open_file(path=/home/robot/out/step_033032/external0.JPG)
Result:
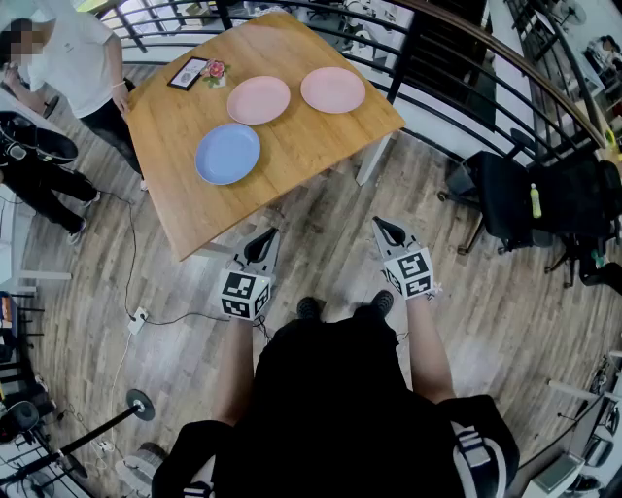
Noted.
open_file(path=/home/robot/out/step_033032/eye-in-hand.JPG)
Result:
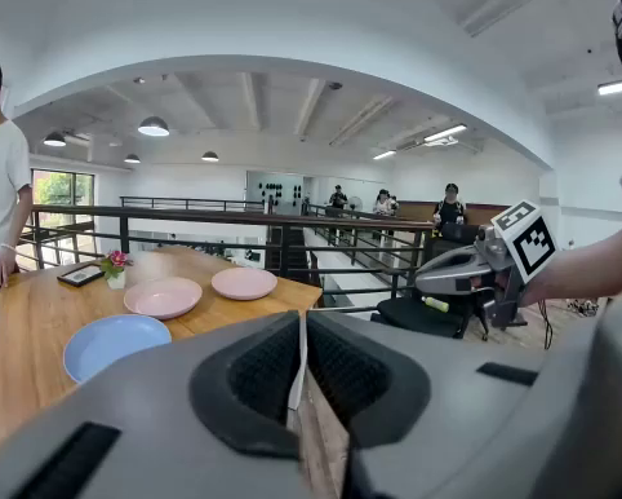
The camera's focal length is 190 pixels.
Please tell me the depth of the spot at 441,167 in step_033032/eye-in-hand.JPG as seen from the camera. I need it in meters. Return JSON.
{"result_m": 4.68}

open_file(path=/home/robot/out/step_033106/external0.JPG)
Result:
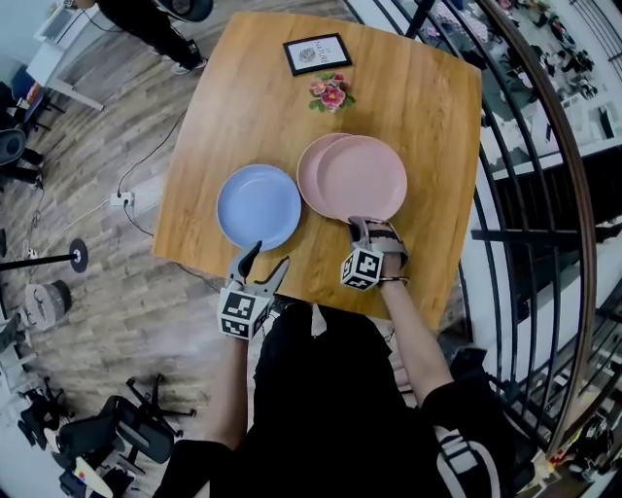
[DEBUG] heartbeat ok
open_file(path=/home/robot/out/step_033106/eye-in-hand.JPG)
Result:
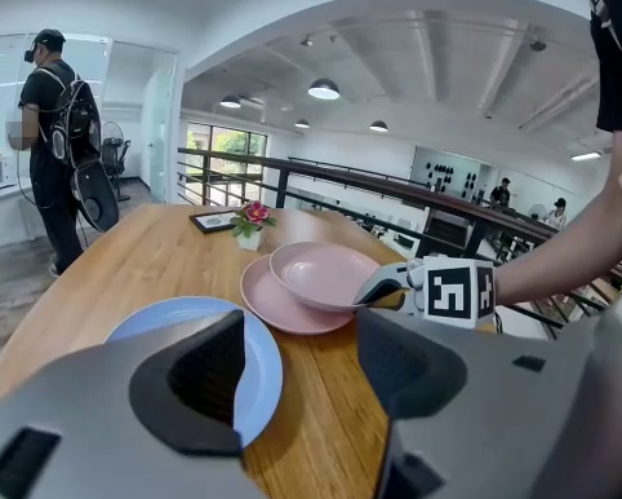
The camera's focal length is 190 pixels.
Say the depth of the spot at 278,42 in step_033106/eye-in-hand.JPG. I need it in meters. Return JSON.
{"result_m": 2.35}

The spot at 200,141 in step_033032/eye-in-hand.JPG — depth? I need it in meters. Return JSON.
{"result_m": 4.87}

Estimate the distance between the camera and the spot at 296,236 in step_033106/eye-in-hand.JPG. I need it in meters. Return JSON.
{"result_m": 0.69}

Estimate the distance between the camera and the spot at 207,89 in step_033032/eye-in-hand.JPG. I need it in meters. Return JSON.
{"result_m": 2.99}

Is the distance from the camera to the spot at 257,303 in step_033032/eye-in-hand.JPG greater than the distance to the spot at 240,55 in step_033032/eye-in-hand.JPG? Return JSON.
{"result": false}

